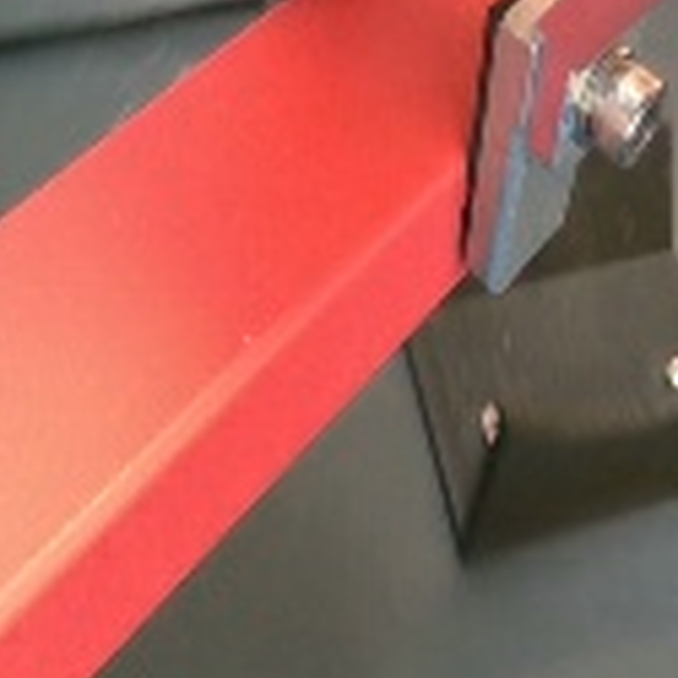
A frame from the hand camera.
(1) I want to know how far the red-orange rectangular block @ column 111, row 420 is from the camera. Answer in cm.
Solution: 11.6 centimeters.
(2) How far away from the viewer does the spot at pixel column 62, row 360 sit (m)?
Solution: 0.120 meters.
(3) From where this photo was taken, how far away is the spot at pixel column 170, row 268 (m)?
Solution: 0.128 meters.
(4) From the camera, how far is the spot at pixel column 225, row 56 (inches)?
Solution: 5.9 inches.
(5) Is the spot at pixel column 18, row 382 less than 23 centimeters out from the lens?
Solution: Yes.
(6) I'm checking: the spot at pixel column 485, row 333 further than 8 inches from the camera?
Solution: Yes.
